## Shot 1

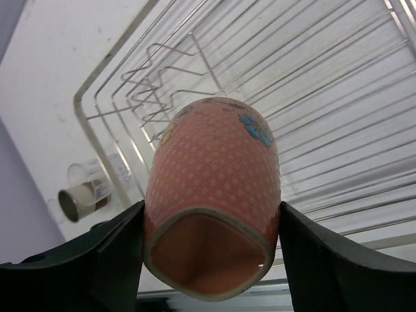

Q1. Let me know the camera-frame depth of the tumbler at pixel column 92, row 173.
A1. 61cm.

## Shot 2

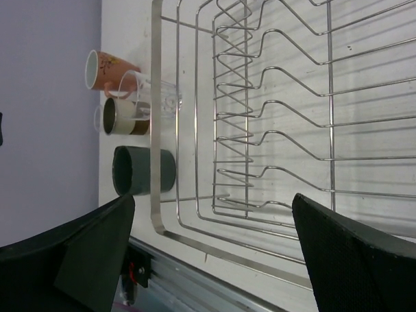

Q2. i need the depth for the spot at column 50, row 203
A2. 79cm.

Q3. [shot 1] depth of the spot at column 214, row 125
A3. 14cm.

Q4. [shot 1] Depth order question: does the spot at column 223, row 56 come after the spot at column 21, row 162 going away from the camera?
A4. No.

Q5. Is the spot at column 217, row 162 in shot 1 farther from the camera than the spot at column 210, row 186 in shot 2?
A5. No.

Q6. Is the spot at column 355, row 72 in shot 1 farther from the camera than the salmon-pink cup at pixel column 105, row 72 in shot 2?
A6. No.

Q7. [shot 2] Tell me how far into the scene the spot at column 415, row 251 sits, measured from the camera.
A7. 7cm.

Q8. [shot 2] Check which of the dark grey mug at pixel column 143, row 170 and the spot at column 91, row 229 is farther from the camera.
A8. The dark grey mug at pixel column 143, row 170.

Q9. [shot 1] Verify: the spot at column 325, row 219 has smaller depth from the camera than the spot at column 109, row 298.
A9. No.

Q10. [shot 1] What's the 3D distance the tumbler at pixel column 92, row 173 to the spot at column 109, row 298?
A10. 57cm.

